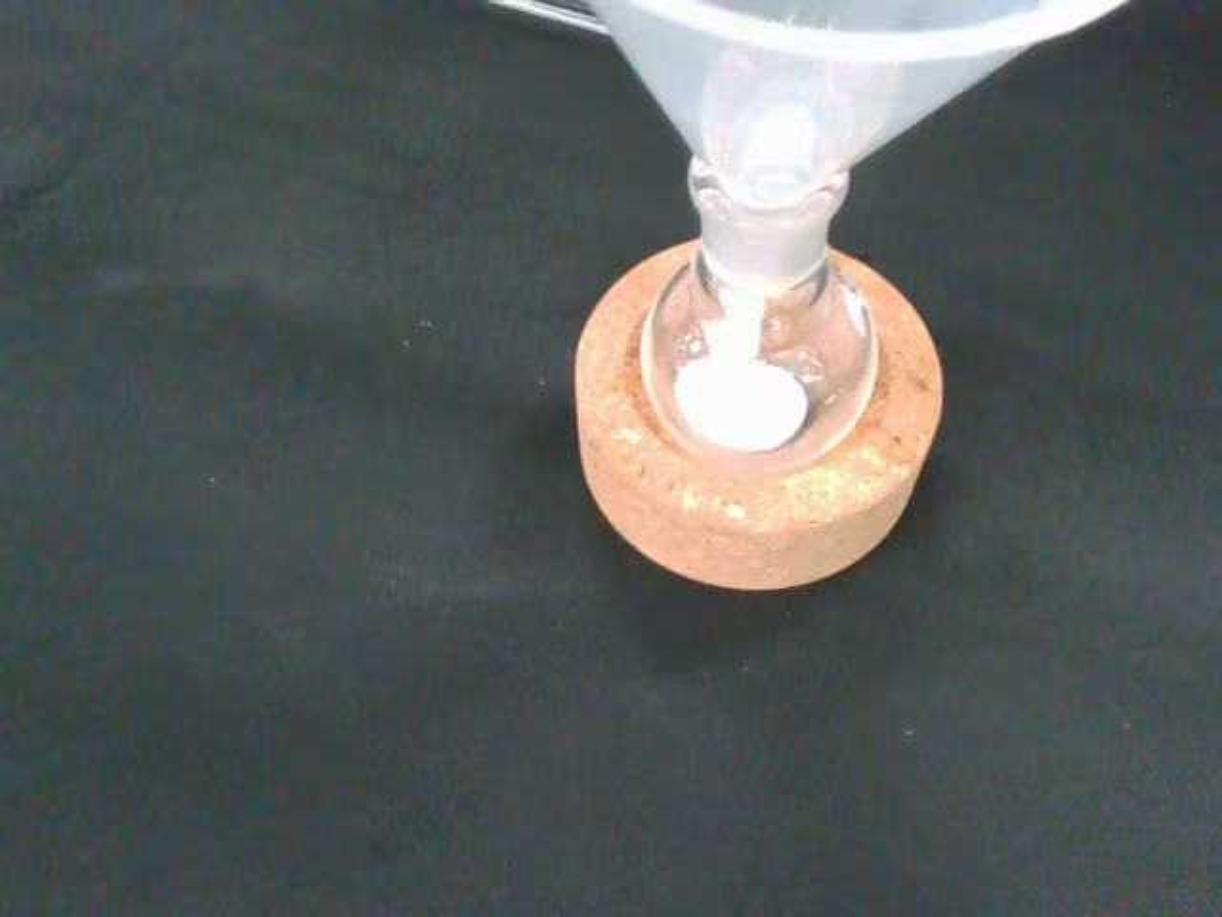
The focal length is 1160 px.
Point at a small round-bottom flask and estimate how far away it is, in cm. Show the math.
Position in the image: (757, 339)
Opposite edges: (652, 313), (872, 332)
Apparent span = √((872 - 652)² + (332 - 313)²) = 221 px
True span ≈ 4.6 cm
Depth = focal length · true span / apparent span = 1160 · 4.6 / 221 = 24.1 cm
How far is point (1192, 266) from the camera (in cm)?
30.6
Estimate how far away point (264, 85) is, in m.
0.345
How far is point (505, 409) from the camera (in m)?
0.284
